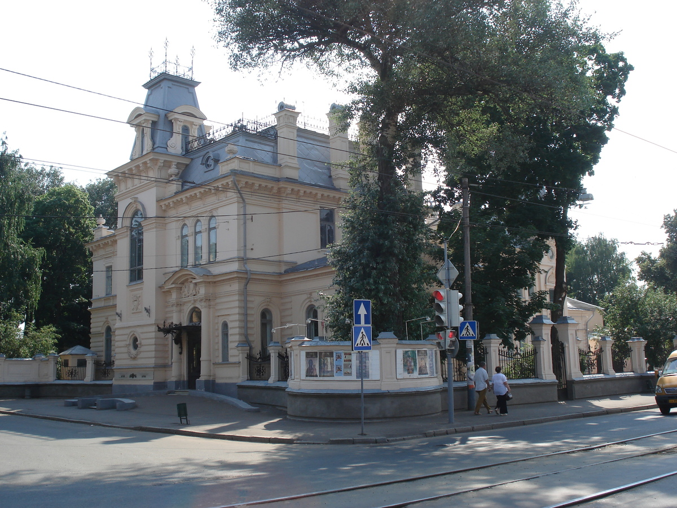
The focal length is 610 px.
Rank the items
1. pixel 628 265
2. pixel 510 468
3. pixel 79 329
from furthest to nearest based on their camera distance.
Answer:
pixel 628 265
pixel 79 329
pixel 510 468

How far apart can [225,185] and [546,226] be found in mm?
13496

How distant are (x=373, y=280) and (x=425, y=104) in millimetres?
5978

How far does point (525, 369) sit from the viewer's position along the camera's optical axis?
21109mm

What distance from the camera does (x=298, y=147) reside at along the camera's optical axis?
3000cm

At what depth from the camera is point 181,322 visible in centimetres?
2852

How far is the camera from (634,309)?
29.6 m

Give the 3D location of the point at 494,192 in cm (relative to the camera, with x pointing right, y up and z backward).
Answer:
(660, 261, -2583)

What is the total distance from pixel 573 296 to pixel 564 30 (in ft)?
163

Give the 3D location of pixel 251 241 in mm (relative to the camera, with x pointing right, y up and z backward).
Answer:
(-3811, 530, -26688)

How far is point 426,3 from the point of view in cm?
1764

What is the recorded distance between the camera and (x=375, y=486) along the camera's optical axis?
26.7 feet

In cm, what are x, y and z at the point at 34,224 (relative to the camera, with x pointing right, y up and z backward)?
(-2164, 211, -4341)

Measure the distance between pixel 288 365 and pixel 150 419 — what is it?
188 inches

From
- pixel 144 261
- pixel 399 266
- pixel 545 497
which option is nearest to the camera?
pixel 545 497

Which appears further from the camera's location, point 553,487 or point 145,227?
point 145,227

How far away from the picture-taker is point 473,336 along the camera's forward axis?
17.3 metres

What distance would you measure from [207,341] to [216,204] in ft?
19.9

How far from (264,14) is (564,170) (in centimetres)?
1350

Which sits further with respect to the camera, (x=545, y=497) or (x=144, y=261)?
(x=144, y=261)

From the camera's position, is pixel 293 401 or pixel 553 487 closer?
pixel 553 487

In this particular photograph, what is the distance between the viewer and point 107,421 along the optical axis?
1853cm

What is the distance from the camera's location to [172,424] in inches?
683
